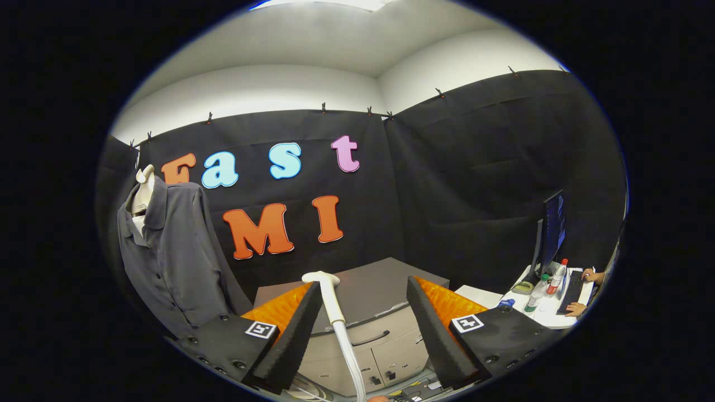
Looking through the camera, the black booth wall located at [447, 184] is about 40.8 inches away.
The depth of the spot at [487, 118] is 27.9 inches.
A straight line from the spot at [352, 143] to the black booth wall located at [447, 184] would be 28.9 inches long.
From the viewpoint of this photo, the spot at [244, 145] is 33.2 inches away.
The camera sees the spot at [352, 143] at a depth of 48.3 inches.
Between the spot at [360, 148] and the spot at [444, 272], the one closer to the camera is the spot at [444, 272].
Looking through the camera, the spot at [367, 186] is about 50.3 inches away.
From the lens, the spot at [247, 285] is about 30.0 inches away.
